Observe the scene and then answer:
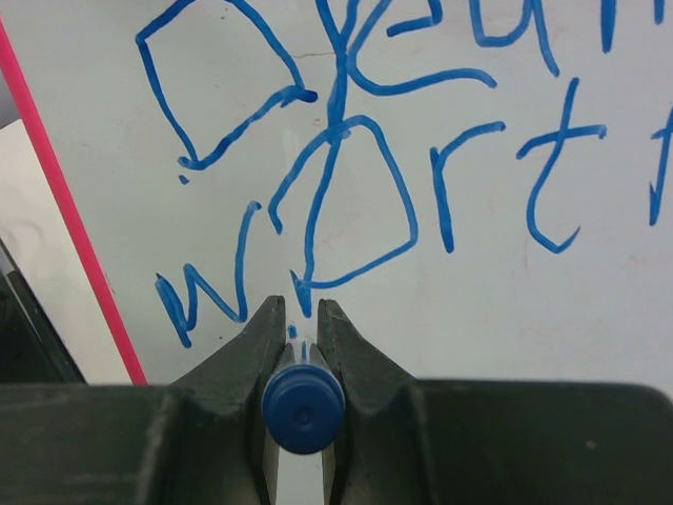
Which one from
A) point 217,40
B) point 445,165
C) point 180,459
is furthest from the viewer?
point 445,165

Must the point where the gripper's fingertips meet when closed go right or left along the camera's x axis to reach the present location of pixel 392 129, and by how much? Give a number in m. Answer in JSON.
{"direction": "right", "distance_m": 0.030}

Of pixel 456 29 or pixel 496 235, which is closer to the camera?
pixel 456 29

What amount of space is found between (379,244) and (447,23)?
0.245ft

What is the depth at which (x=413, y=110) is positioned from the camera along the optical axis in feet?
0.49

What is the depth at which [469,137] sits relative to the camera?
155mm

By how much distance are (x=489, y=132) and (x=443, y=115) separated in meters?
0.02

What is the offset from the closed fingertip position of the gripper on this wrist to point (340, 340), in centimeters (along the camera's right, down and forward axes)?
(1.3, 0.2, -4.5)

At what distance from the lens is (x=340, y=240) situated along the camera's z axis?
0.17m

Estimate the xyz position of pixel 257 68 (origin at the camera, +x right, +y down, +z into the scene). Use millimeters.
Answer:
(-25, -57, 141)

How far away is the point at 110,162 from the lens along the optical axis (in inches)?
5.80

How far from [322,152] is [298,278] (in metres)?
0.05

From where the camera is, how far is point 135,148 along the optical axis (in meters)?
0.15

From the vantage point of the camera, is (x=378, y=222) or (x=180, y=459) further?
(x=378, y=222)

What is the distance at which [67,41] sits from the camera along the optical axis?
0.13 metres

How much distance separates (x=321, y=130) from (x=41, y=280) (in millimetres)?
316

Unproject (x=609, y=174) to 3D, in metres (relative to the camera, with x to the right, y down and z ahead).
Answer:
(0.095, -0.027, 0.163)

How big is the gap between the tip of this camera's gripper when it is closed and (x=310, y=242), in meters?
0.03

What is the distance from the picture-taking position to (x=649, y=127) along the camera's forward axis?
157 mm

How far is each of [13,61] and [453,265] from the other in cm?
16.2

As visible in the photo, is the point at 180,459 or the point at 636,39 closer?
the point at 180,459

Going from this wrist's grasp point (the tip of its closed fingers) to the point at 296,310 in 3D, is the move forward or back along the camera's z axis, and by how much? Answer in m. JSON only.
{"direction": "forward", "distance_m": 0.028}

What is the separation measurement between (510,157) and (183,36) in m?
0.11

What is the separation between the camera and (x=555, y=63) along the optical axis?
14.6cm

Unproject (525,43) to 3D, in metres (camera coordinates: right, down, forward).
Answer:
(0.058, -0.064, 0.143)

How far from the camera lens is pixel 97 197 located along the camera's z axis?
0.494 ft

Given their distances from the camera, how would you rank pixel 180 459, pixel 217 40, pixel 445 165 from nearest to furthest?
1. pixel 180 459
2. pixel 217 40
3. pixel 445 165
